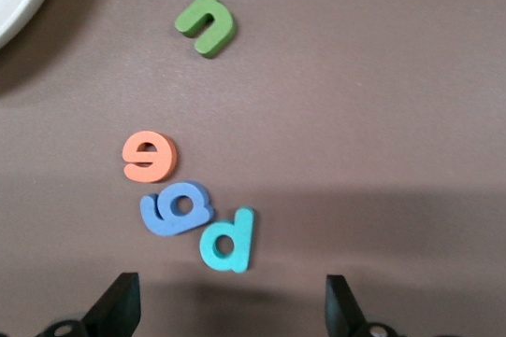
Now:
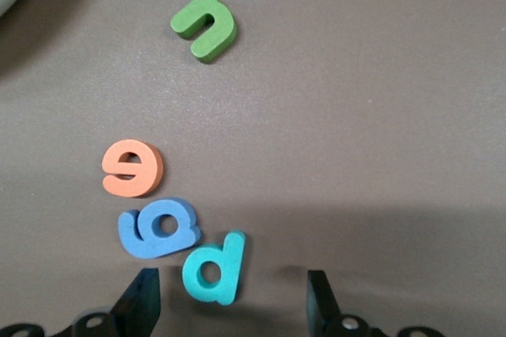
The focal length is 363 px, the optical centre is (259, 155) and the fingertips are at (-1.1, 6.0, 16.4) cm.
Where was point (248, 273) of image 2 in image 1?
[258, 243]
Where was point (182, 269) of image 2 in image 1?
[199, 243]
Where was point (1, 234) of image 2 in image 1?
[36, 222]
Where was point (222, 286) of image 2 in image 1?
[235, 256]
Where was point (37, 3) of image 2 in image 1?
[54, 11]
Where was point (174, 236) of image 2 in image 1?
[190, 215]
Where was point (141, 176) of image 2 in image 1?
[158, 163]
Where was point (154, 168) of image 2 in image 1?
[169, 155]
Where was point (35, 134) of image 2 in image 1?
[59, 132]
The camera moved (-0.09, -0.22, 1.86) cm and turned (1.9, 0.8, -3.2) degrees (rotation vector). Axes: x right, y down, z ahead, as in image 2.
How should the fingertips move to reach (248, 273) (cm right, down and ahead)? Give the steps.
Match in image 1: (258, 243)
Lens distortion: small
Corrected for the turn = (258, 243) rotated by (-1.9, -0.8, 3.2) degrees = (248, 256)
Disparity in y = 256 - 273 = -17 px
Pixels from centre = 256 - 155 = 101 px
Depth = (focal length × move down - pixels from centre × move ahead) / disparity = (363 × (-0.22) - 101 × 1.86) / (-17) = (-79.86 - 187.86) / (-17) = -267.72 / (-17) = 15.7 cm
Right of the camera = (x - centre x) × depth / focal length = (248 - 259) × 15.7 / 363 = -0.5 cm
Down from the camera = (y - centre y) × depth / focal length = (273 - 155) × 15.7 / 363 = 5.1 cm
Offset = (right, down, depth) - fingertips = (-0.5, 5.1, 15.7) - (-1.1, 6.0, 16.4) = (0.6, -0.9, -0.7) cm
If I closed now, would that point be between the fingertips? yes
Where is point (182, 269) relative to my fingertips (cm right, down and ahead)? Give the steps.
Match in image 1: (199, 243)
Lens distortion: small
Corrected for the turn = (199, 243) rotated by (-1.9, -0.8, 3.2) degrees = (188, 252)
Disparity in y = 252 - 269 = -17 px
Pixels from centre = 252 - 155 = 97 px
Depth = (focal length × move down - pixels from centre × move ahead) / disparity = (363 × (-0.22) - 97 × 1.86) / (-17) = (-79.86 - 180.42) / (-17) = -260.28 / (-17) = 15.3 cm
Right of the camera = (x - centre x) × depth / focal length = (182 - 259) × 15.3 / 363 = -3.2 cm
Down from the camera = (y - centre y) × depth / focal length = (269 - 155) × 15.3 / 363 = 4.8 cm
Offset = (right, down, depth) - fingertips = (-3.2, 4.8, 15.3) - (-1.1, 6.0, 16.4) = (-2.1, -1.2, -1.1) cm
If I closed now, would that point be between the fingertips? maybe
